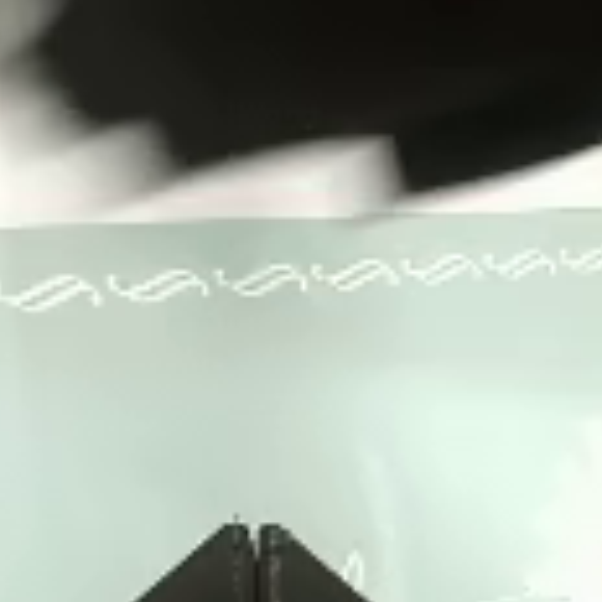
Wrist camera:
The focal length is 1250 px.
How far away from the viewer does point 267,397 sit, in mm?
373 mm
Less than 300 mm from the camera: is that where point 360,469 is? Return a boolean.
False
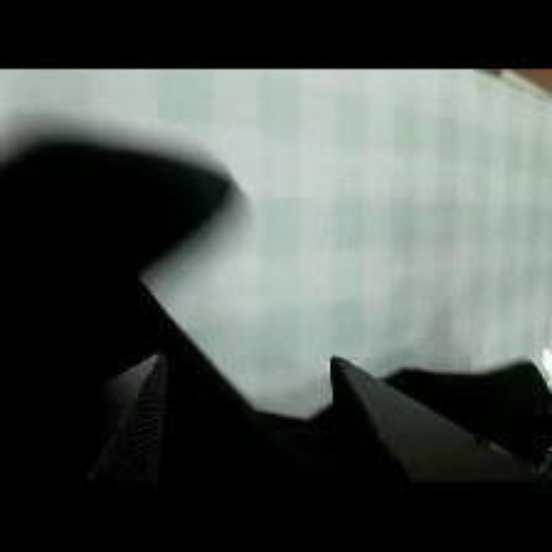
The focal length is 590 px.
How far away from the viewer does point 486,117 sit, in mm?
594 mm
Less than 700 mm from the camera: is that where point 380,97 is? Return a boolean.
True
